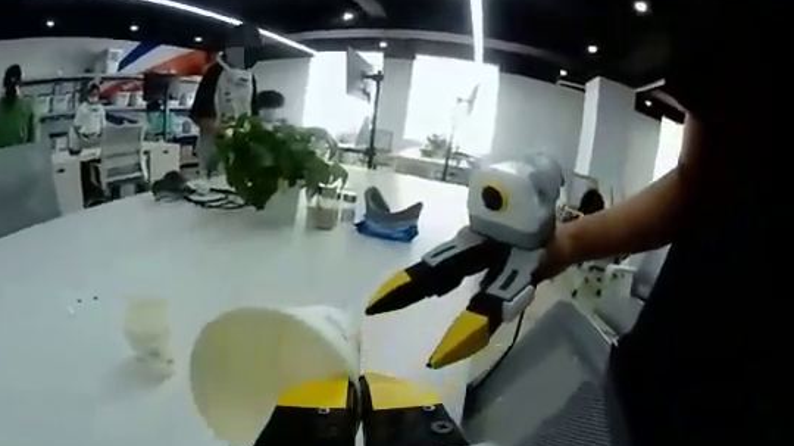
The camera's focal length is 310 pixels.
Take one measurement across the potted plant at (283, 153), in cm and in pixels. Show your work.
Physical size ≈ 28.4 cm
Opposite edges: (235, 190), (317, 129)
Apparent size = √((317 - 235)² + (190 - 129)²) = 102 px
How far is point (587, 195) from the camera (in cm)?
231.5
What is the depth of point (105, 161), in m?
2.065
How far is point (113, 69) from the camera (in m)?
3.460
